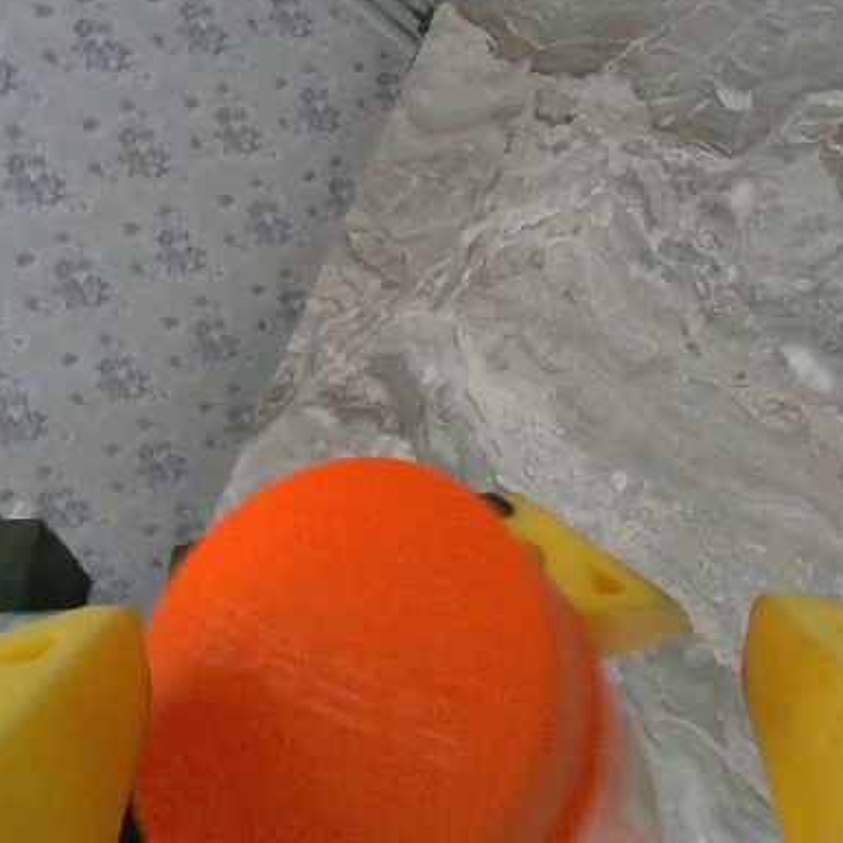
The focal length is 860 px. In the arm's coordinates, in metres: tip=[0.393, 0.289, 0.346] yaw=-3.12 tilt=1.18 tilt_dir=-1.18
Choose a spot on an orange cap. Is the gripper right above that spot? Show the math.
Orange cap: at (373, 673)
Spot straight below the gripper: (446, 642)
Gap right in the image ≈ -0.001 m
Gap up in the image ≈ -0.005 m
Image right, in the arm's axes = (cos(yaw), sin(yaw)) = (cos(-3.12), sin(-3.12)) = (-1.000, -0.022)
Image up, in the arm's axes = (-sin(yaw), cos(yaw)) = (0.022, -1.000)
Move = gap right × image right + gap up × image up = -0.001 × (-1.000, -0.022) + (-0.005) × (0.022, -1.000) = (0.001, 0.005) m
Goal = tip + move = (0.393, 0.289) + (0.001, 0.005) = (0.394, 0.294) m
Length of the move = √(0.001² + 0.005²) = 0.005 m
Lined up (within 0.02 m)? 0.005 < 0.02, so yes
